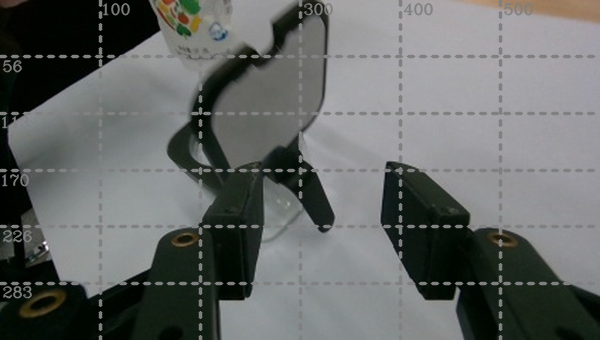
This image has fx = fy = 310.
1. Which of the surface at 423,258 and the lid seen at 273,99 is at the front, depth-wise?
The surface at 423,258
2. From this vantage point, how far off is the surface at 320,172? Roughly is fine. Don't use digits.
Twenty-six centimetres
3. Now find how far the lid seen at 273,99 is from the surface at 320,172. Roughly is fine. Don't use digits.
Fourteen centimetres
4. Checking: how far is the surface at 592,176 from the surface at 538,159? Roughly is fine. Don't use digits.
Three centimetres
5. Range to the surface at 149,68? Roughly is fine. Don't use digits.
Forty-five centimetres
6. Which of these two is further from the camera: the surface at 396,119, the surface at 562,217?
The surface at 396,119
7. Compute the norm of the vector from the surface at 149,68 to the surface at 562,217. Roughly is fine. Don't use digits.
Fifty centimetres
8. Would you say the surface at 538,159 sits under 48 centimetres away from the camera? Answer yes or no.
Yes
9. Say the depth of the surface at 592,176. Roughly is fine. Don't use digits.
Twenty-one centimetres
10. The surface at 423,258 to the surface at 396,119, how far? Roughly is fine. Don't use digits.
Twenty-two centimetres
